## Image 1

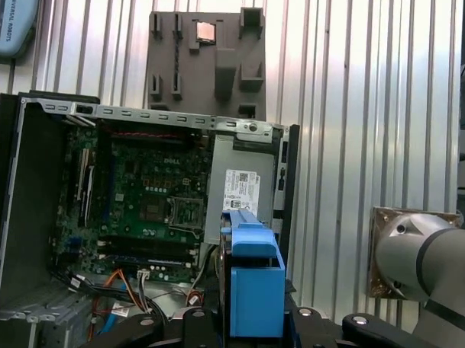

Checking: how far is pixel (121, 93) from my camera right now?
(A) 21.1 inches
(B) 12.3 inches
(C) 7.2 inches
A
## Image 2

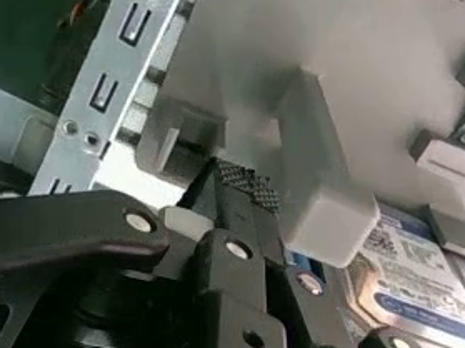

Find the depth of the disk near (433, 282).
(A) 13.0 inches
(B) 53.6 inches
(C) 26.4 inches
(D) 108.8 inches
A
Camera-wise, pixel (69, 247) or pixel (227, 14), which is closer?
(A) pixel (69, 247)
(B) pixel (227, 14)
A
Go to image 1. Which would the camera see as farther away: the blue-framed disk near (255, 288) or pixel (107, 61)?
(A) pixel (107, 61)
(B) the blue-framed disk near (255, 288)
A
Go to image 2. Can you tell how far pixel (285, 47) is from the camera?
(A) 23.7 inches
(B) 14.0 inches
B
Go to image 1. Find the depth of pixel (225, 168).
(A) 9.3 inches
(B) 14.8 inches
B
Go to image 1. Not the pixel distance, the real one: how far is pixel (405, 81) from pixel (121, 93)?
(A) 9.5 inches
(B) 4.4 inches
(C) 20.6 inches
C
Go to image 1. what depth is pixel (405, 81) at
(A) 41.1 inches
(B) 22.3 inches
B
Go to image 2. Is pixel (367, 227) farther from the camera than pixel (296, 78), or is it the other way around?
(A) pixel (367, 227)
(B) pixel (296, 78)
B
